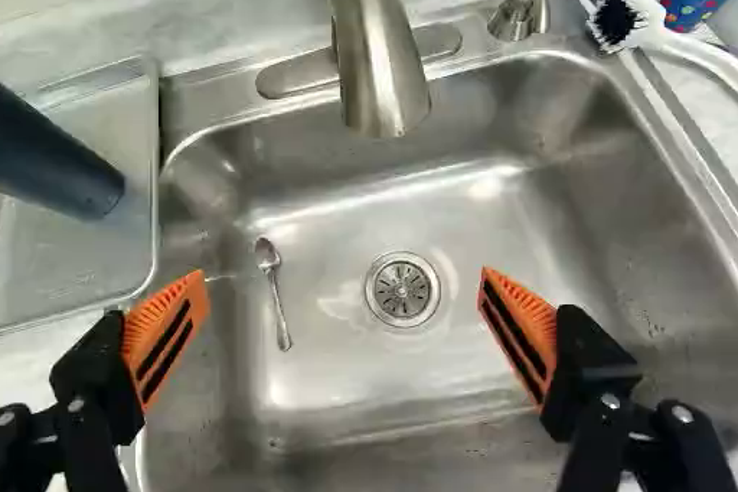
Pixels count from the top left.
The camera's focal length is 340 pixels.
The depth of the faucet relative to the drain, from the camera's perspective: closer.
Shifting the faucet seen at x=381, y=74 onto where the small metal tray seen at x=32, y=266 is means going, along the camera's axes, 36.3 cm to the left, 14.1 cm down and 19.6 cm forward.
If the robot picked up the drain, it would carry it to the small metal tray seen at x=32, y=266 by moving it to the left in the frame.
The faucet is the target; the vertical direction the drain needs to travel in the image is up.
